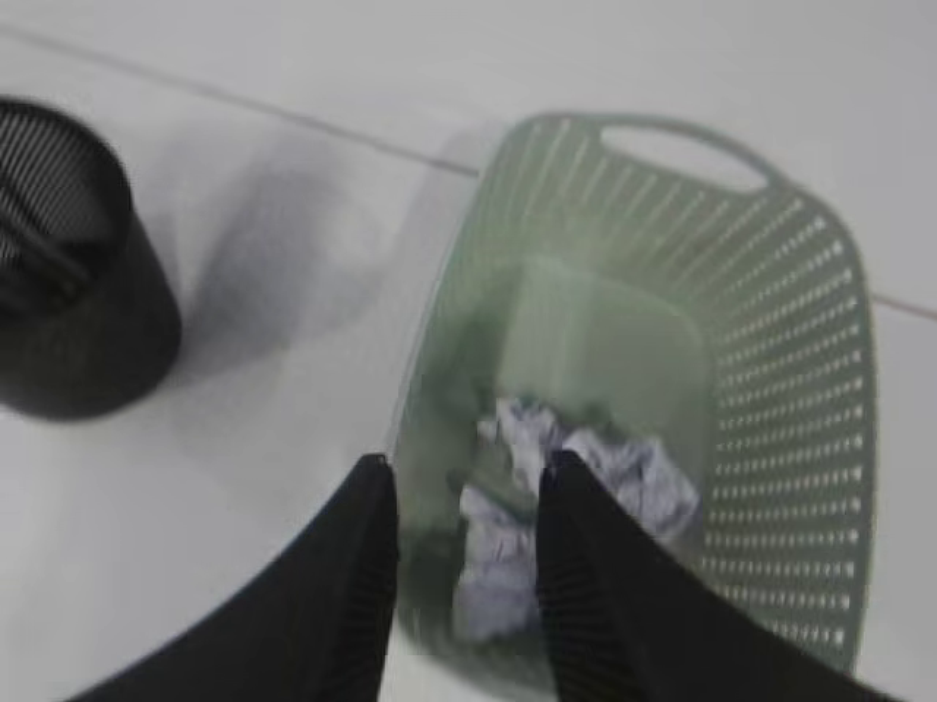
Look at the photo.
<question>distance camera the crumpled waste paper located at x=580, y=483
(in inches)</question>
<answer>4.1 inches.</answer>
<question>Which way is the crumpled waste paper located at x=580, y=483 from the gripper, left or right?</question>
<answer>Right.</answer>
